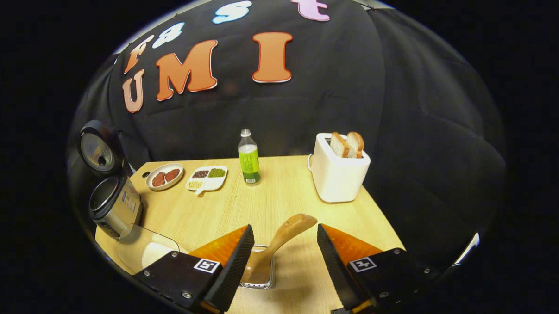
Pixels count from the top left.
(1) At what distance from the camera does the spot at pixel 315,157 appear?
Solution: 19.9 inches
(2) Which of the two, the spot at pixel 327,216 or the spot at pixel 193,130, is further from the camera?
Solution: the spot at pixel 193,130
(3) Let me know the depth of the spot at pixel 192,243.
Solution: 10.7 inches
